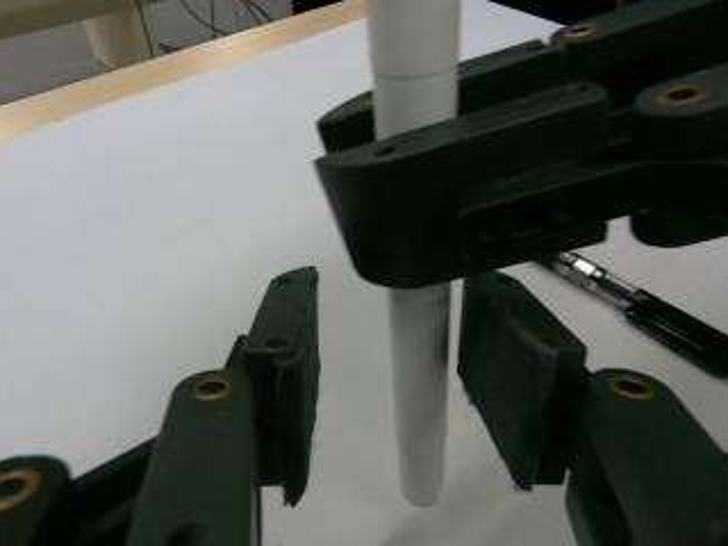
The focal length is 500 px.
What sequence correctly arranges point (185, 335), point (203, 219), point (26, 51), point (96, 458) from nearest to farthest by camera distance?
point (96, 458) → point (185, 335) → point (203, 219) → point (26, 51)

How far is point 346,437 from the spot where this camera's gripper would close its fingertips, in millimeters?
84

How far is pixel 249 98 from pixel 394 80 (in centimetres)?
31.2

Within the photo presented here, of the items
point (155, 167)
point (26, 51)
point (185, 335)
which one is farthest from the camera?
point (26, 51)

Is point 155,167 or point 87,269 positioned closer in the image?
point 87,269

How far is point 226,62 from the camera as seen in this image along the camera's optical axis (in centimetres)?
43.3

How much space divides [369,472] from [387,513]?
0.015 m

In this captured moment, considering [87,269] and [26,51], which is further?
[26,51]

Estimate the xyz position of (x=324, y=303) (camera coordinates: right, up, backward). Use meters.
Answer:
(-0.018, -0.014, -0.221)

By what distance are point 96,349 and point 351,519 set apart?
0.124 metres

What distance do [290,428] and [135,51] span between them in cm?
174.2

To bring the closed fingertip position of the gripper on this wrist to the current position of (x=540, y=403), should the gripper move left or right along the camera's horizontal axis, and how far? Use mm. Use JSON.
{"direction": "right", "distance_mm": 19}

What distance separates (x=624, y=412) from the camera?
64 millimetres

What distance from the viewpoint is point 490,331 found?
0.083 meters

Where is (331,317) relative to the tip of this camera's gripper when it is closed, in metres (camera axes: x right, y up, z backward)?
(-0.021, -0.012, -0.103)

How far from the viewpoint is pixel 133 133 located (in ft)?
1.032

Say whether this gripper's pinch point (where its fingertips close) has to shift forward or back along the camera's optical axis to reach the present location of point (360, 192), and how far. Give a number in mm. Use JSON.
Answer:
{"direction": "back", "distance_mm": 51}

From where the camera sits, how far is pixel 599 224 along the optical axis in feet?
0.225

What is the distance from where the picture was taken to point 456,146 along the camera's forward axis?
5.9cm

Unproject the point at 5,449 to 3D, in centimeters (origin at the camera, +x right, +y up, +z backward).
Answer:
(-12.7, -6.3, -17.0)

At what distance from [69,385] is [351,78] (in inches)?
11.36

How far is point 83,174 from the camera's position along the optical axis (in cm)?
28.4

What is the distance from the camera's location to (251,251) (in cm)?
24.4

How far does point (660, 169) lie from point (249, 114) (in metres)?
0.310

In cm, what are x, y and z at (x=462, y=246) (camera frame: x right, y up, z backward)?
(1.3, 0.3, -6.7)

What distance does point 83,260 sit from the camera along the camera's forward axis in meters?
0.235
